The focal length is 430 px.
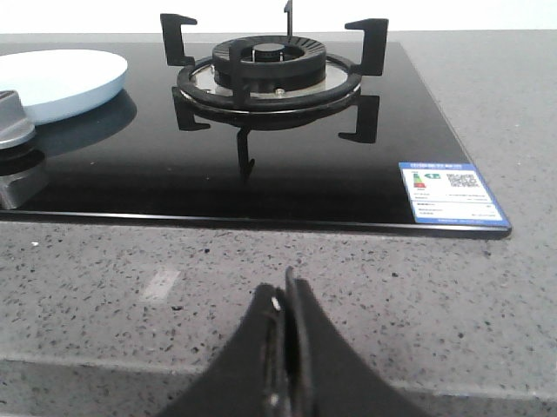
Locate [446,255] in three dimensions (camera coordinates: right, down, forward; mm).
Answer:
(83, 28, 210)

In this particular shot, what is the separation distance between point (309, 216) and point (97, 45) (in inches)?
19.92

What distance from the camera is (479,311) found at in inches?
7.08

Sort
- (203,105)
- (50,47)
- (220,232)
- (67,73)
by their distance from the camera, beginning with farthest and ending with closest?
(50,47), (67,73), (203,105), (220,232)

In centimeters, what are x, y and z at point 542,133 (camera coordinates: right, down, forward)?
(20.3, -5.0, 32.9)

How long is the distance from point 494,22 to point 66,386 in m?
0.70

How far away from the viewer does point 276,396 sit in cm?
6.7

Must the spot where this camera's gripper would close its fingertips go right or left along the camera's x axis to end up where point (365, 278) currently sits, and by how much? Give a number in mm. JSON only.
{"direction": "right", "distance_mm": 38}

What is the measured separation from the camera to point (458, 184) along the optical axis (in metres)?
0.25

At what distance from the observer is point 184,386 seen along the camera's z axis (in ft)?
0.51

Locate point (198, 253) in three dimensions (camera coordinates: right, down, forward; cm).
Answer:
(-3.8, 2.7, 21.4)

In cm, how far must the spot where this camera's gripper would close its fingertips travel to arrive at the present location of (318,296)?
7.4

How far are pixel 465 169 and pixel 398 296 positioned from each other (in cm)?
11.9

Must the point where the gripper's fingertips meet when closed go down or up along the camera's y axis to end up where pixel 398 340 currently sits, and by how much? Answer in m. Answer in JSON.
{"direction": "down", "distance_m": 0.023}

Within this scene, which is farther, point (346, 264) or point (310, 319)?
point (346, 264)

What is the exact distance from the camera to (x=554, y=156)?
0.968 feet

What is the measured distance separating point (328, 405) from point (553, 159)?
0.30 meters

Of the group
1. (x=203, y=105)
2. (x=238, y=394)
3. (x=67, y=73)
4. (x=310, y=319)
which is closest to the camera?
(x=238, y=394)

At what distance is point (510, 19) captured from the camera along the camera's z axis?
632 mm

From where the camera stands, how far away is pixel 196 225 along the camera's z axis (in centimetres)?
23.2

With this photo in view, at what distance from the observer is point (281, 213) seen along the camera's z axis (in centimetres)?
23.4

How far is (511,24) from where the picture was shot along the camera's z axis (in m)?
0.64

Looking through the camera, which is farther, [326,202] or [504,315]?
[326,202]

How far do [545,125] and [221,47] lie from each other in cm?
29.0

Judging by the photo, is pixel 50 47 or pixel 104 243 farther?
pixel 50 47

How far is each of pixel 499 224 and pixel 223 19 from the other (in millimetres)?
570

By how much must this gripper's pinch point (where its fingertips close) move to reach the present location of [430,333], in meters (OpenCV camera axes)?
(0.058, 0.021, 0.054)
